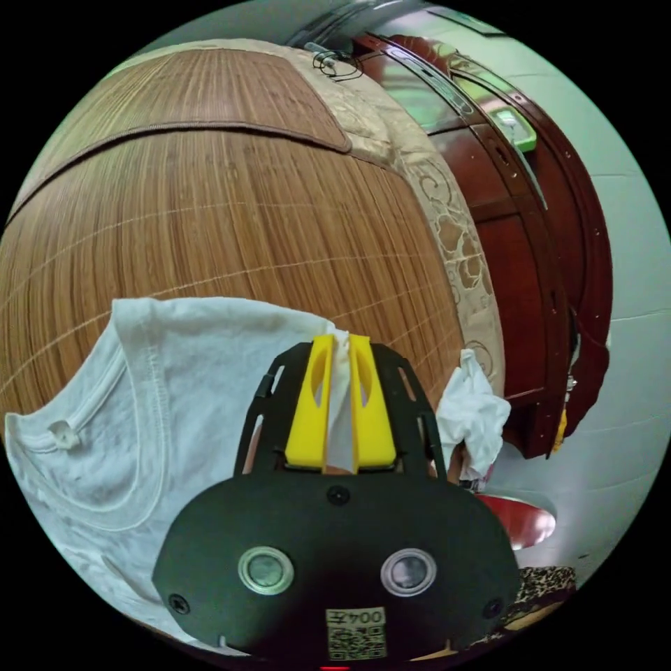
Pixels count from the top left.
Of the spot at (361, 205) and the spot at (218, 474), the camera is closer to the spot at (218, 474).
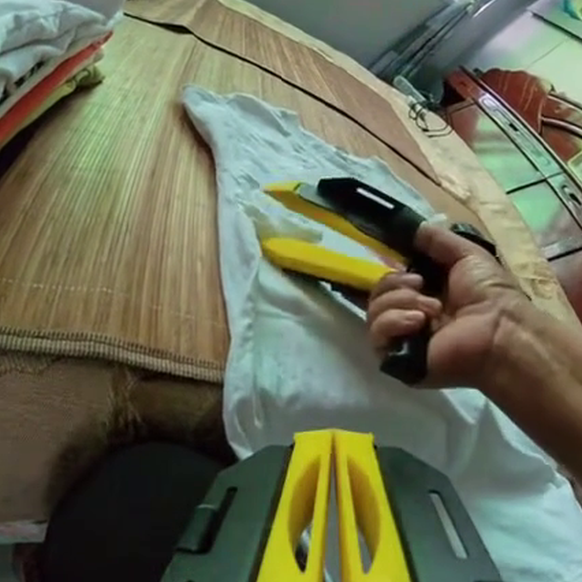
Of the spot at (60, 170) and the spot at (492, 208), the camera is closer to the spot at (60, 170).
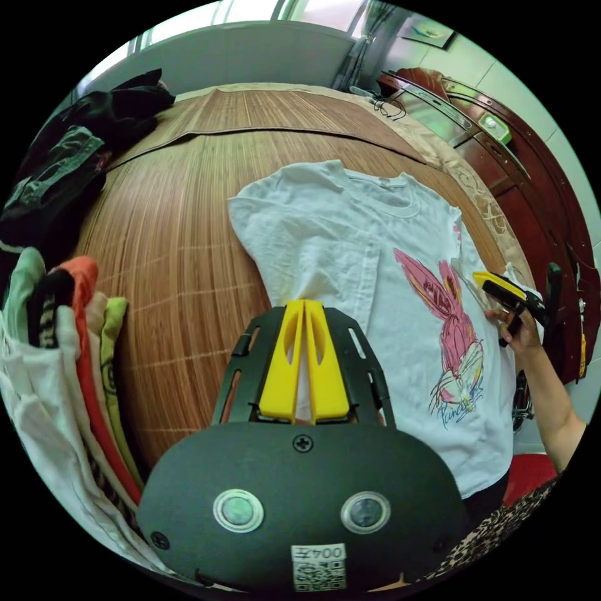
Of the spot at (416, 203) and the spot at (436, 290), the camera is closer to the spot at (436, 290).
